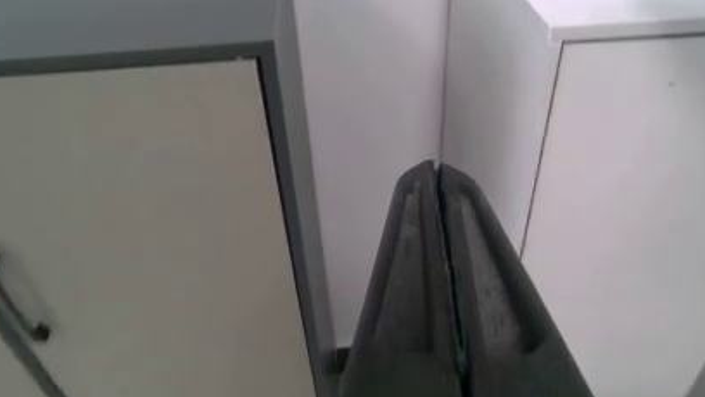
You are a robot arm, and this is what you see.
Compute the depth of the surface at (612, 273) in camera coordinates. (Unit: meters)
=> 0.447 m
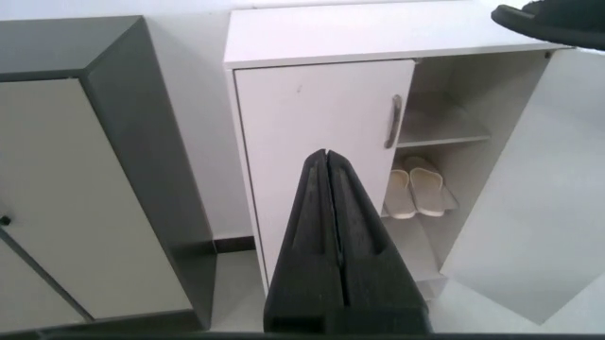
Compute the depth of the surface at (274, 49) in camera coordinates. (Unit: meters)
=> 0.382 m
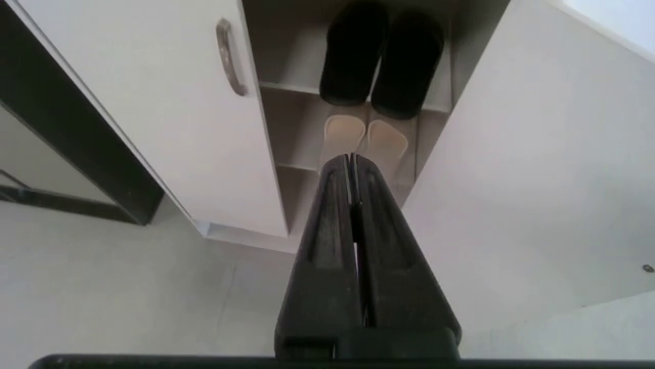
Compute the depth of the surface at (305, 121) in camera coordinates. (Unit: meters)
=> 0.681 m
